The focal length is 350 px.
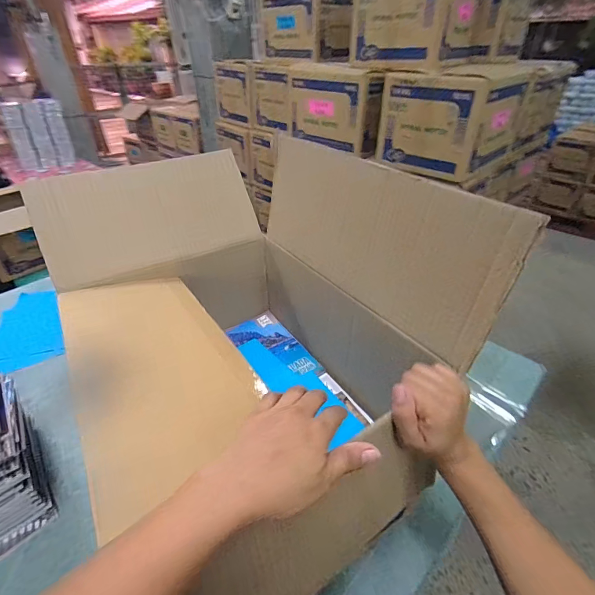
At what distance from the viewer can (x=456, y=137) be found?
3.704 ft

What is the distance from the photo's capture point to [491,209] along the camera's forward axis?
30.6cm

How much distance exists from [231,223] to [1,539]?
59.2 centimetres

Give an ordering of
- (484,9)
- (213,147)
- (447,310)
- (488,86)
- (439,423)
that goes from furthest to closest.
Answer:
(213,147) → (484,9) → (488,86) → (447,310) → (439,423)

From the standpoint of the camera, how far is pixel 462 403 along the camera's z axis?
0.32 metres

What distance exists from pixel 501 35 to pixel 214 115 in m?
1.78

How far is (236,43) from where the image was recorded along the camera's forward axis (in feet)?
7.50

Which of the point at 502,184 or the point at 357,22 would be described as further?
the point at 502,184

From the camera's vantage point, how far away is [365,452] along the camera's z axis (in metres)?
0.27

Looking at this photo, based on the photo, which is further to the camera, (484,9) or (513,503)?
(484,9)

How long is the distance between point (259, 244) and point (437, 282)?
14.09 inches

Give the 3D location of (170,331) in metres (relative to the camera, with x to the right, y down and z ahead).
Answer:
(-0.161, 0.044, 0.443)

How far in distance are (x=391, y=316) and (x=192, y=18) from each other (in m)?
2.53

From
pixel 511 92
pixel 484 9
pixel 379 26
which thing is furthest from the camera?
pixel 484 9

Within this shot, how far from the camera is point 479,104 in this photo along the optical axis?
1.06 m

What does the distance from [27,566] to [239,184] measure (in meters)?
0.67

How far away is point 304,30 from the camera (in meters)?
1.81

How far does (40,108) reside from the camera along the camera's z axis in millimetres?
2165

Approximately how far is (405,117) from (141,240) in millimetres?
1049

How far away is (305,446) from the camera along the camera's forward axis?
0.830 ft

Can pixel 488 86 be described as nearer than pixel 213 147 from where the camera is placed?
Yes

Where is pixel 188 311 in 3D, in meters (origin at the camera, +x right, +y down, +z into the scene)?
(-0.151, 0.019, 0.484)

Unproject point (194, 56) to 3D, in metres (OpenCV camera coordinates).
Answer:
(-0.680, -1.586, 2.292)
